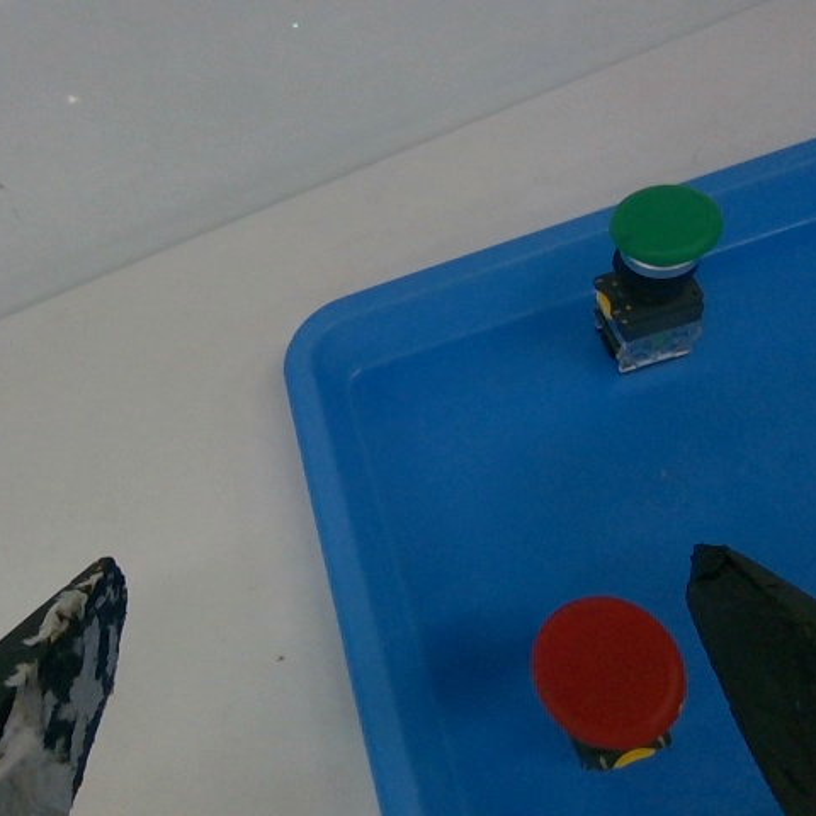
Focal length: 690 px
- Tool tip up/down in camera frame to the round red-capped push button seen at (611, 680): down
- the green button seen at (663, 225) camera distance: 9.8 inches
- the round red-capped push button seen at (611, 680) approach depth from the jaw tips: 1.6 inches
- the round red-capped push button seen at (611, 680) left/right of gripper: right
